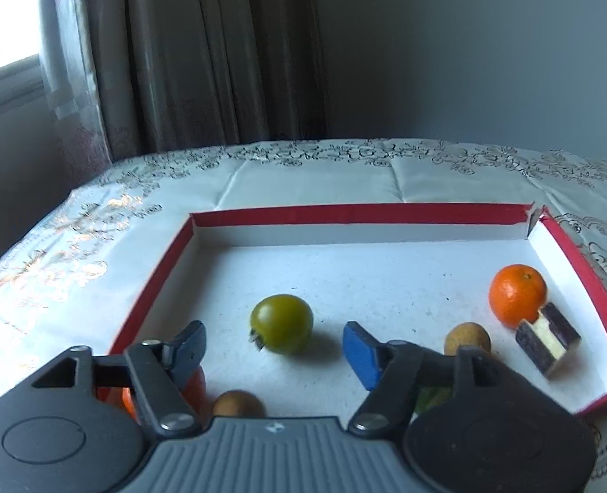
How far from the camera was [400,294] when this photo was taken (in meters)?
0.223

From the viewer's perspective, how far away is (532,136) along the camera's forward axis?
0.858 m

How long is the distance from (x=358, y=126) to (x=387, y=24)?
0.404 meters

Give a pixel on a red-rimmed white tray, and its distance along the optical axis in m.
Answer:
(355, 216), 0.266 m

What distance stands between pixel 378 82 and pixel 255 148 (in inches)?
29.36

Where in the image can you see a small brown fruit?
(466, 339)

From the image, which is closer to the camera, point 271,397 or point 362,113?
point 271,397

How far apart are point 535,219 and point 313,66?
105.7 cm

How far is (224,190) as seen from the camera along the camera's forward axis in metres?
0.384

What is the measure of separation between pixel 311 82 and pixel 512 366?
1.172 metres

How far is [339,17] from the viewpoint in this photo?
95.6 cm

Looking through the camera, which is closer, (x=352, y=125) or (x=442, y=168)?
(x=442, y=168)

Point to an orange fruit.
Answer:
(194, 386)

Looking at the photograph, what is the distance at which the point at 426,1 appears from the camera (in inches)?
31.12

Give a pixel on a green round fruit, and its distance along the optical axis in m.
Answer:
(282, 323), 0.174 m

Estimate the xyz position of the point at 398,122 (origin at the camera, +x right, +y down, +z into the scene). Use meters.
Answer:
(0.344, -0.436, 1.080)

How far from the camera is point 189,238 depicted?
26.1 cm

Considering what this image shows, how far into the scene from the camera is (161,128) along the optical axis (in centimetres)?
60.2

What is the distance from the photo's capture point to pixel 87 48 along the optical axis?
430 mm

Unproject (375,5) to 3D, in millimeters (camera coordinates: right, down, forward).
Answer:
(262, -807, 875)

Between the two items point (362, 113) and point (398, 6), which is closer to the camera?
point (398, 6)
